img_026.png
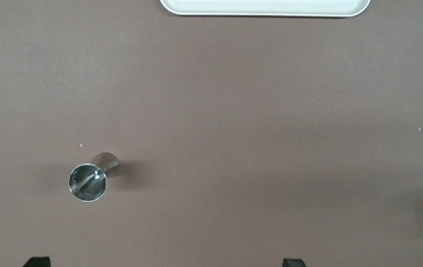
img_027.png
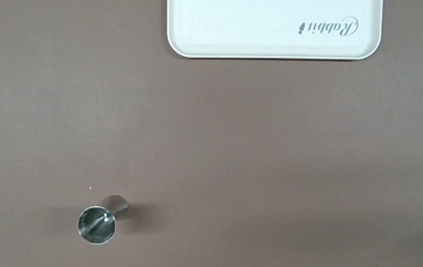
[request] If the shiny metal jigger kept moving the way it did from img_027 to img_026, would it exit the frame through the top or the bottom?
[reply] The top
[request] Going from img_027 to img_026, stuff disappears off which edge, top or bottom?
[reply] Top
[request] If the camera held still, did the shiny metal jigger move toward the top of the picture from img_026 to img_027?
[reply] No
